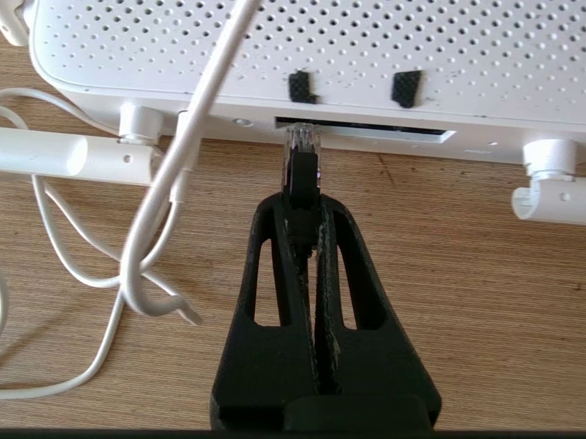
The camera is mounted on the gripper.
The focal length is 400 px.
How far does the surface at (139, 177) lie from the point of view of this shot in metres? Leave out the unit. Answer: 0.127
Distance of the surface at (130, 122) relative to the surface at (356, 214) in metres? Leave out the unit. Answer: 0.086
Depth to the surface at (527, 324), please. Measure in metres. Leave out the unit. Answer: 0.143
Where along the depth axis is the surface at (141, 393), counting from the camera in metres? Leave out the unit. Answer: 0.138
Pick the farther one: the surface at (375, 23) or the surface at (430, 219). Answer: surface at (430, 219)
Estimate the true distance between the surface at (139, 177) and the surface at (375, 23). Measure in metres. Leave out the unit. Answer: 0.087
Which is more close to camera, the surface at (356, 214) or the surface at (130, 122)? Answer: surface at (130, 122)
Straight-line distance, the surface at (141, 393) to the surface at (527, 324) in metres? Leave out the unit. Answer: 0.139
